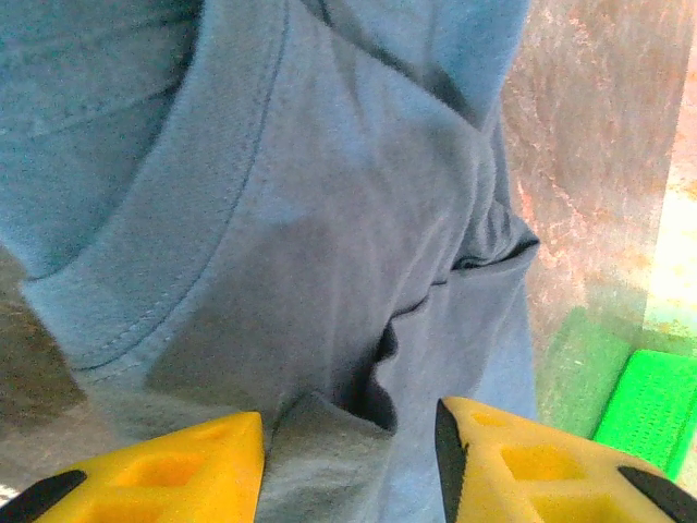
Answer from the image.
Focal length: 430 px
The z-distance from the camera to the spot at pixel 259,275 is 0.092 m.
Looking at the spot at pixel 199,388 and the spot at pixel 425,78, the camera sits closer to the spot at pixel 199,388.
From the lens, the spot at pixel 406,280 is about 0.135 m away.
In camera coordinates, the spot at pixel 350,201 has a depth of 0.106 m.
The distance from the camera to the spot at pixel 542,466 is 0.067 m.
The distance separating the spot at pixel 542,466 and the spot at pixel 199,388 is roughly 0.067 m.
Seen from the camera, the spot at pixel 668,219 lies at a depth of 0.547 m.
